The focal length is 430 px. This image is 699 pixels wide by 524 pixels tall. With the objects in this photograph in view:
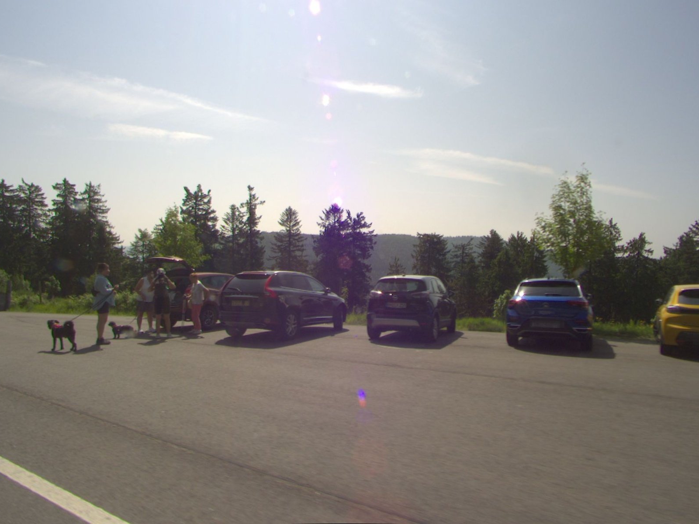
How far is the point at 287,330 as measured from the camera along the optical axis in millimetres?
10235

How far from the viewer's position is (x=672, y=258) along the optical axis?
80222 millimetres

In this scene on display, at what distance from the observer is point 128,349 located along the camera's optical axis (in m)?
8.74

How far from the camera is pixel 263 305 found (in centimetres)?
992

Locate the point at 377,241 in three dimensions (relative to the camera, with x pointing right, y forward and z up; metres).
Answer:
(4.80, 75.55, 3.45)

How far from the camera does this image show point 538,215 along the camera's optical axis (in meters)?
14.6

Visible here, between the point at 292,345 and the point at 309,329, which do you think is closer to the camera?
the point at 292,345

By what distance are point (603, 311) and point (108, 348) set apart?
277 feet

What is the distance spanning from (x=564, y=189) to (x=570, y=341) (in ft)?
16.9

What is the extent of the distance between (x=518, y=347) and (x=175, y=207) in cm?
1582

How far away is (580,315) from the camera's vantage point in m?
8.98

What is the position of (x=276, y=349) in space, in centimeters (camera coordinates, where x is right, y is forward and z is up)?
(-155, 905, -178)

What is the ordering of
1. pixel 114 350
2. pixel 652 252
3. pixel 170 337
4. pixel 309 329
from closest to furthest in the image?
pixel 114 350 < pixel 170 337 < pixel 309 329 < pixel 652 252

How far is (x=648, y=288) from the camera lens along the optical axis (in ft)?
239

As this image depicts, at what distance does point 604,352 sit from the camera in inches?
365

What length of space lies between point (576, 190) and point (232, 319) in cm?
1125

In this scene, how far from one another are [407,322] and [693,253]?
8050 cm

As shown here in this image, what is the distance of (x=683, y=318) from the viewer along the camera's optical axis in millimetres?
8476

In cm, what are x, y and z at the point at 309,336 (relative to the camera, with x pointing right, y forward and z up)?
(-106, 1110, -187)

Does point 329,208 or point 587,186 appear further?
point 329,208

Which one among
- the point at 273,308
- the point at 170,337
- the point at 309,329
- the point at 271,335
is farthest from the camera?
the point at 309,329

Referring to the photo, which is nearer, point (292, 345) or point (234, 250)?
point (292, 345)

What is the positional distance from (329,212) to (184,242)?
194 ft
